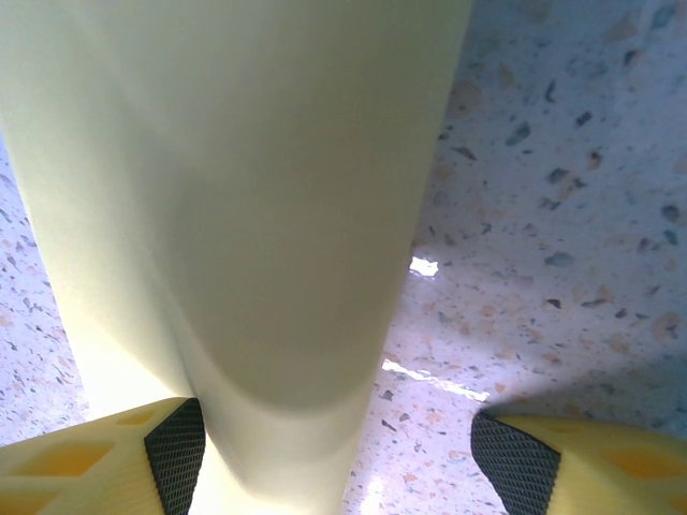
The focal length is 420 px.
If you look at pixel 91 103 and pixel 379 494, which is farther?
pixel 379 494

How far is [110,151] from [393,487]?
0.103 meters

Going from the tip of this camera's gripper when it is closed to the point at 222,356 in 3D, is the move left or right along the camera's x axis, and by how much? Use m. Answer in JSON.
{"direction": "left", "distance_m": 0.030}

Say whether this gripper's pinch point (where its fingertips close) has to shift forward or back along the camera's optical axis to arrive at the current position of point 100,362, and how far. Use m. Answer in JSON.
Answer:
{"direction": "forward", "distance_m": 0.027}

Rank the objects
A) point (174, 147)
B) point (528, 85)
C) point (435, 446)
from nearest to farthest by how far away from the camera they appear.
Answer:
point (528, 85) → point (174, 147) → point (435, 446)

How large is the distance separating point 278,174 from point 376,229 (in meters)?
0.019

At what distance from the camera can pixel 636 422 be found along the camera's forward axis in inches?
2.97

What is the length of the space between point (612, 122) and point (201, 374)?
9.7cm

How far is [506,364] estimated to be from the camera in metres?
0.077

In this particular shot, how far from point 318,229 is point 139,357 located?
70 mm

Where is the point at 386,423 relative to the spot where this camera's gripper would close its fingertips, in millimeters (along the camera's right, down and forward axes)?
(8, 3, 3)

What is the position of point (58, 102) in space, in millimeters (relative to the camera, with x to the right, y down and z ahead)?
(-52, -29, 76)

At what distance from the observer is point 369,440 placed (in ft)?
0.335

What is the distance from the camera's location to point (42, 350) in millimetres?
126

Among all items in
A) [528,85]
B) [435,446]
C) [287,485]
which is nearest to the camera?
[528,85]

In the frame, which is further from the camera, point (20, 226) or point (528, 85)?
point (20, 226)

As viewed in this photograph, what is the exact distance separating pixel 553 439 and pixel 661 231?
0.038 metres

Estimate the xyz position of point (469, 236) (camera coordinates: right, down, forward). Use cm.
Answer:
(2.0, -0.4, 6.6)

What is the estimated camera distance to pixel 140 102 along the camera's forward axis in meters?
0.071

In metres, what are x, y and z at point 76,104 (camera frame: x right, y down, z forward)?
(-0.048, -0.028, 0.075)

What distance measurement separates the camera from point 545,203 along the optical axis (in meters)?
0.060

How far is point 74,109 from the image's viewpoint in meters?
0.076

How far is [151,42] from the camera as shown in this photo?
0.064 metres

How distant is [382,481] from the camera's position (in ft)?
0.359

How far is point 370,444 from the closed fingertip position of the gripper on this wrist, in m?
0.015

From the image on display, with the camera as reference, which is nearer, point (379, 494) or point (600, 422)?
point (600, 422)

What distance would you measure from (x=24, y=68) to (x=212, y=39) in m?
0.040
